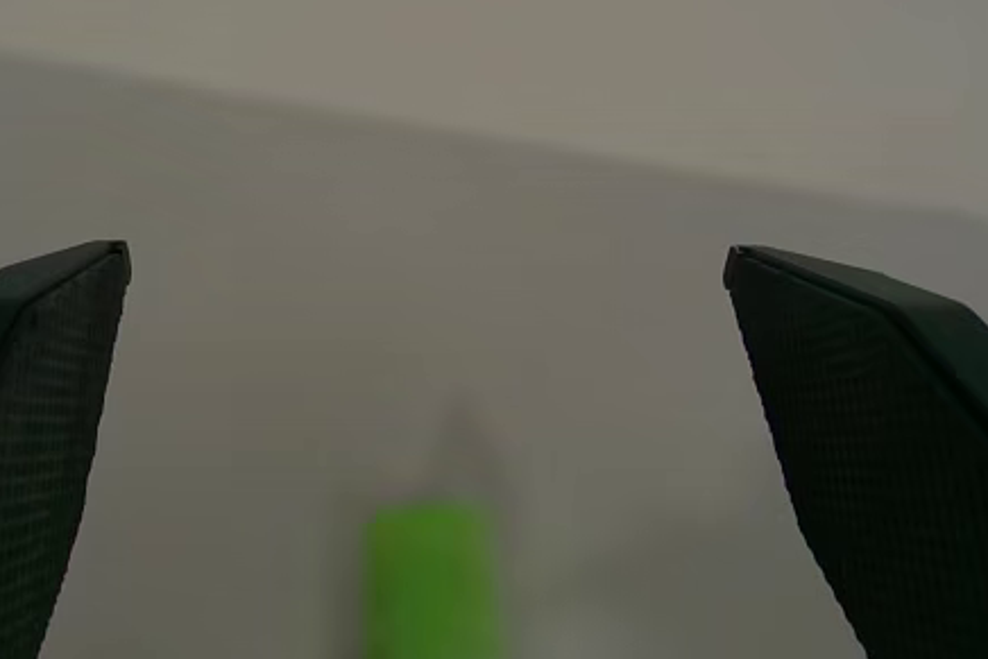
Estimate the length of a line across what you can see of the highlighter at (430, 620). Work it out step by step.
Real size ≈ 2.5 cm
Edges: (363, 620), (499, 620)
Size in pixels = 499 − 363 = 136 px
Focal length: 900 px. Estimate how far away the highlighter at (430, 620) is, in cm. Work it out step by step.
Distance = focal length × real size ÷ size in pixels = 900 × 2.5 ÷ 136 = 16.5 cm
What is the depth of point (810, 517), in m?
0.09
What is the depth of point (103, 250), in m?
0.10
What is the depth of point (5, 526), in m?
0.07
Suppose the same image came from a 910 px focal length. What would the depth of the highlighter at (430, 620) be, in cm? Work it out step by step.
Distance = focal length × real size ÷ size in pixels = 910 × 2.5 ÷ 136 = 16.7 cm
